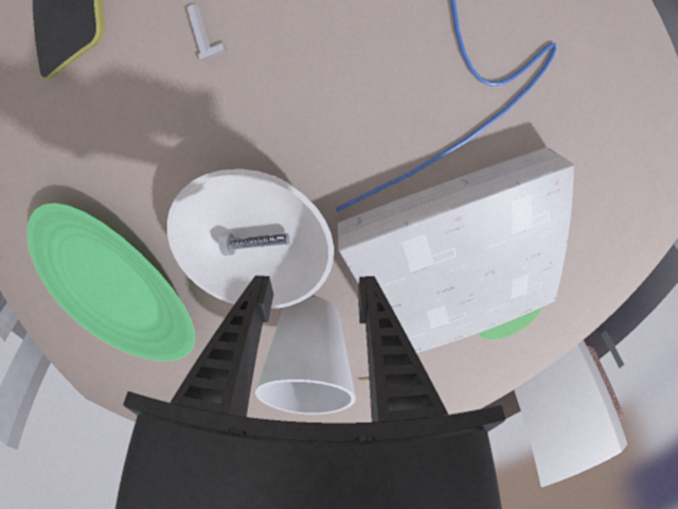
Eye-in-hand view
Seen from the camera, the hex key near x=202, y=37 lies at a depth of 100 millimetres.
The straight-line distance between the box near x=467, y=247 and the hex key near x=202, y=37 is 196 millimetres.
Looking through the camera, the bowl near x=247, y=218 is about 176 millimetres away.
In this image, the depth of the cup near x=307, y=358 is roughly 175 millimetres.
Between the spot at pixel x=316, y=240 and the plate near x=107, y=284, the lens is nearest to the spot at pixel x=316, y=240.
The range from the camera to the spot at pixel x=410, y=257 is 164 millimetres.
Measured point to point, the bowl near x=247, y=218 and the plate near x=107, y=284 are 197 millimetres apart.
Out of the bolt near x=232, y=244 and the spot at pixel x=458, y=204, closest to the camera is the spot at pixel x=458, y=204.
